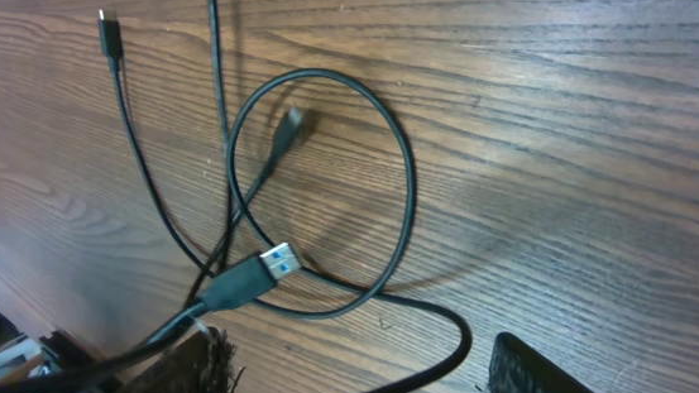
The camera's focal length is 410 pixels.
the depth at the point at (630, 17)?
I'd estimate 13.6 centimetres.
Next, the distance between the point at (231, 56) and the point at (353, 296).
The distance is about 15.7 centimetres.
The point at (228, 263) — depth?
Somewhere near 29.4 centimetres.
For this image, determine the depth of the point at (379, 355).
Looks like 23.7 centimetres.
